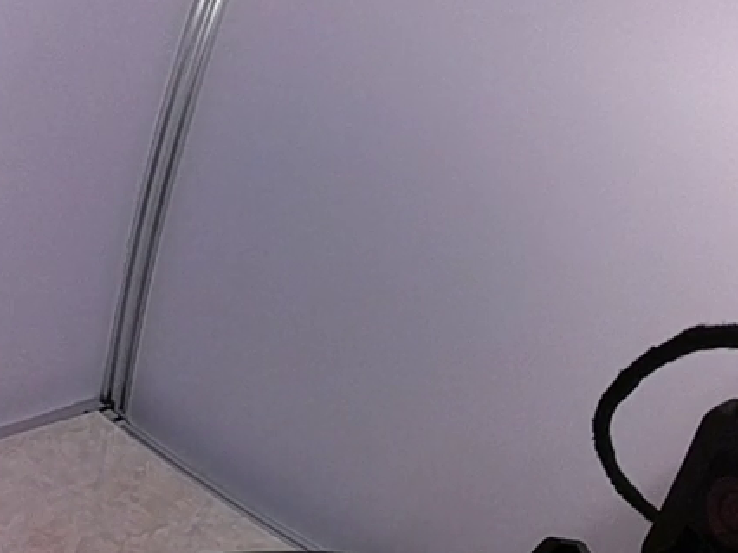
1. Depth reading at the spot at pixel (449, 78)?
60 centimetres
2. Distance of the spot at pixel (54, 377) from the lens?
72 centimetres
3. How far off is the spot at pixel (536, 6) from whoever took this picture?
56 centimetres
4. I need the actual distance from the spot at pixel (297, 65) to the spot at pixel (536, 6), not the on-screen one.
28 centimetres
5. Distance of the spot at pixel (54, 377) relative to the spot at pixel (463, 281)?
53 centimetres
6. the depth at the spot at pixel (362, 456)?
67 centimetres
